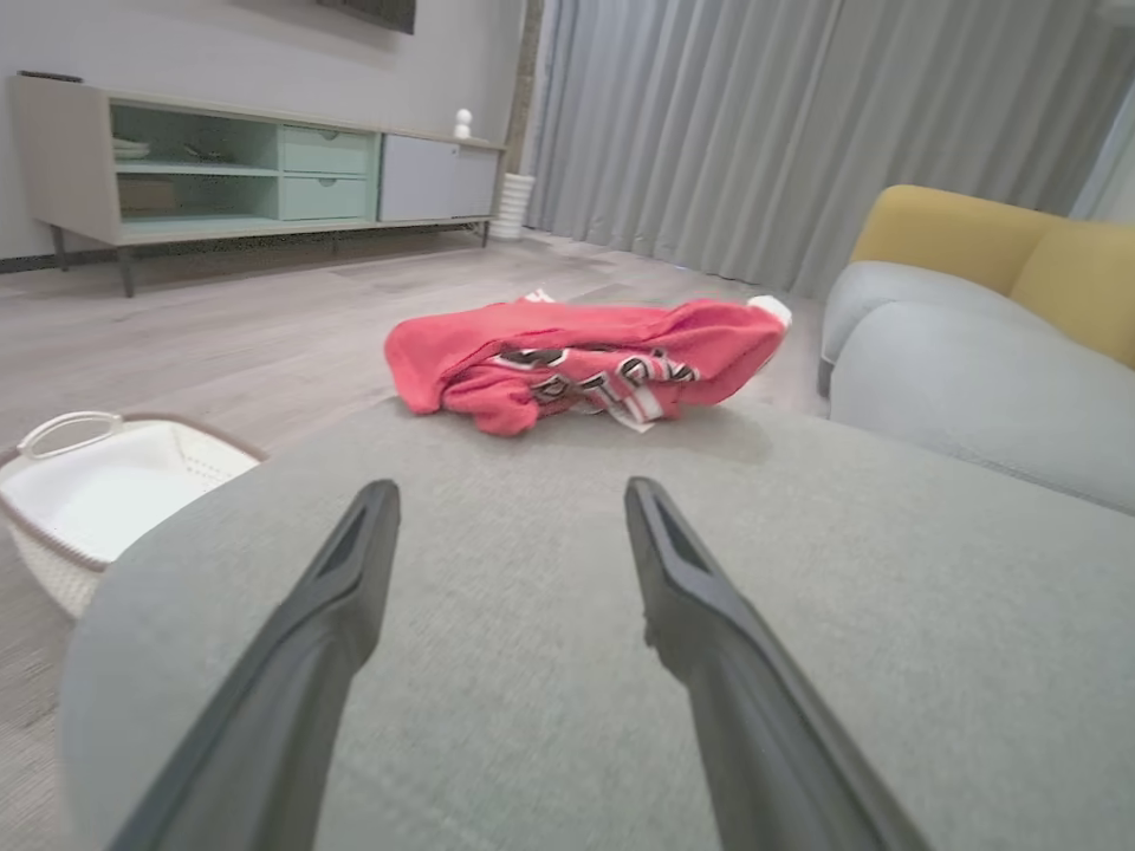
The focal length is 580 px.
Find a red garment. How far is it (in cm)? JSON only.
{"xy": [511, 362], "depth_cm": 37.7}
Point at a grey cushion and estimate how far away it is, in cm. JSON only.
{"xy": [978, 388], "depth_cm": 75.9}
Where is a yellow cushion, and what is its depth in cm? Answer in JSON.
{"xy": [1109, 275], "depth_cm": 155.3}
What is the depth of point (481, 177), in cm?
281.7
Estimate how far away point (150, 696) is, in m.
0.221
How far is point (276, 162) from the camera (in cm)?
180.9
